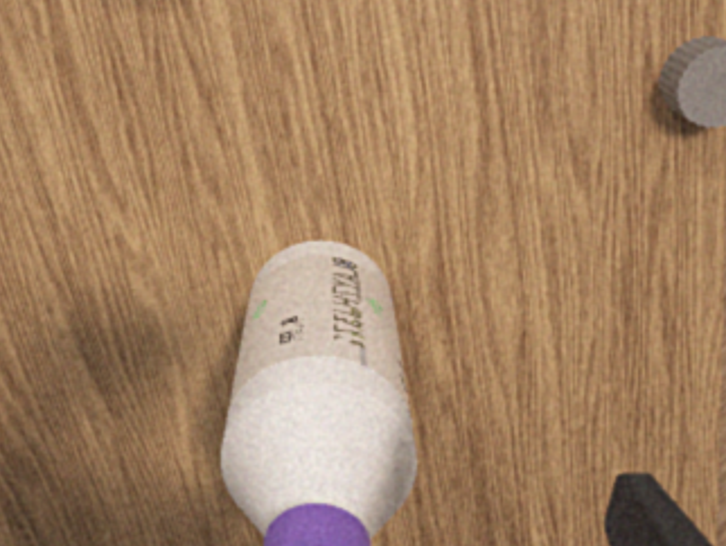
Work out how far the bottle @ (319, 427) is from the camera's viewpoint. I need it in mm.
239
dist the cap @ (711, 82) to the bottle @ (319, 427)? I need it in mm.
191
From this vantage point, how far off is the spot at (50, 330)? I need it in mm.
357
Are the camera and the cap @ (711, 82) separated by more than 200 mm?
Yep.
